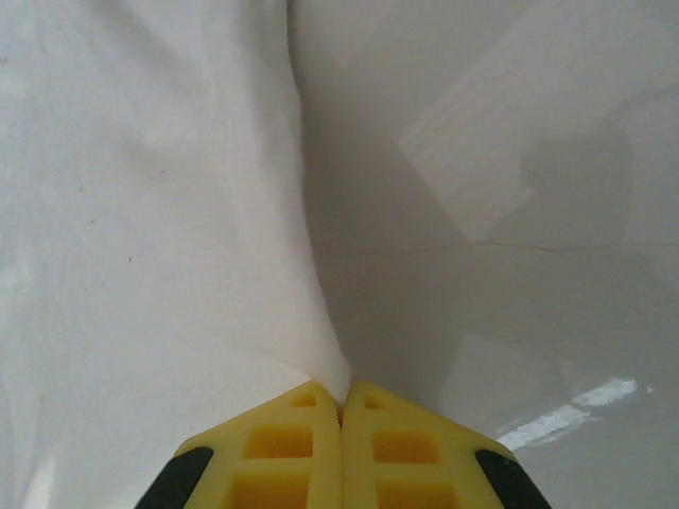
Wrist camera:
deeper object, the point at [214, 240] vs the point at [306, 37]	The point at [214, 240].
deeper object, the point at [588, 82] vs the point at [187, 283]	The point at [187, 283].
distance from camera to the point at [121, 53]	0.188 m.
depth of the point at [472, 79]	0.124 m.
